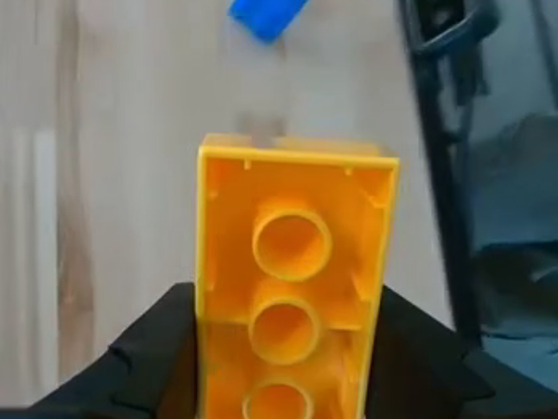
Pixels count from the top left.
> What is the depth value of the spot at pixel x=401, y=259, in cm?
about 31.0 cm
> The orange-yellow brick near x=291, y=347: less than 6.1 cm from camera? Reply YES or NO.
NO
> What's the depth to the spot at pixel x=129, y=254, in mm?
about 236 mm
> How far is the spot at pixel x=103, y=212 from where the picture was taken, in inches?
about 9.3 in
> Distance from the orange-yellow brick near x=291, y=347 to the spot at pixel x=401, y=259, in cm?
about 22.6 cm
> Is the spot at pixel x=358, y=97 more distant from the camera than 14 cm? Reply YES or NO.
YES
